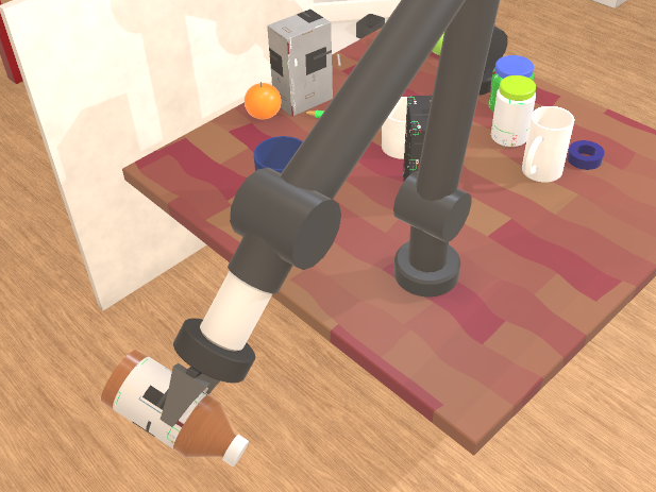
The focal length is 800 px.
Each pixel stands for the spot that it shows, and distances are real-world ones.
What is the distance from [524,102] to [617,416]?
790 mm

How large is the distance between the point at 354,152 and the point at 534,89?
69.1cm

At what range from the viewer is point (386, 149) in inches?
56.47

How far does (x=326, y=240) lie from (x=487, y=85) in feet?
2.888

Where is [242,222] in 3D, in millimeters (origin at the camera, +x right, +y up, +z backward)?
(-83, 23, -770)

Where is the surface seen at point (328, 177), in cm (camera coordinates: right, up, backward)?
(0.0, 6.6, -77.4)

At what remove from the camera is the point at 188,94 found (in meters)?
1.862

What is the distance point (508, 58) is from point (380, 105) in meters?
0.764

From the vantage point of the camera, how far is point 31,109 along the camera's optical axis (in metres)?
2.683

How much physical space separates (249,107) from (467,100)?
592 millimetres

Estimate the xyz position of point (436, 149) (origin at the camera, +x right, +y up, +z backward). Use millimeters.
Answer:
(142, 127, -1047)

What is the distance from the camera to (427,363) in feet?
3.619

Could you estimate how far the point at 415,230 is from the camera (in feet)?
3.731

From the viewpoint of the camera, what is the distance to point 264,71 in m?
2.007

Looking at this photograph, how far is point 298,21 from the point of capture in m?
1.459

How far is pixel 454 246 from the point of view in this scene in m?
1.268

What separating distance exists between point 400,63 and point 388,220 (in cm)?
52.4

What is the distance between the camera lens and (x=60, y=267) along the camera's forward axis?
213.6 cm
